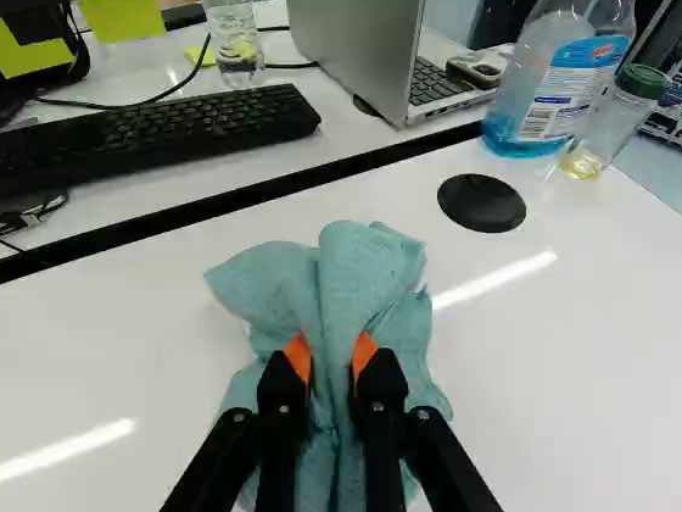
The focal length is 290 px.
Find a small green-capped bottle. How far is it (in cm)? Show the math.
Location: (619, 116)
Edge pixels: (595, 109), (632, 135)
Size in the image = √((632 - 595)² + (135 - 109)²) = 45 px
Physical size ≈ 4.5 cm
Depth = focal length × physical size / size in the image = 290 × 4.5 / 45 = 29.0 cm
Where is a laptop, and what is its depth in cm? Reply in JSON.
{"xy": [356, 50], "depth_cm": 36.3}
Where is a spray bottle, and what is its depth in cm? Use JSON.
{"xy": [553, 84], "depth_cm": 27.9}
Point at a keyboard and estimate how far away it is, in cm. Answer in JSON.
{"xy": [174, 128], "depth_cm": 32.3}
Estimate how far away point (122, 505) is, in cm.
17.3
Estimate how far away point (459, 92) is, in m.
0.387
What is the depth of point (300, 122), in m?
0.344
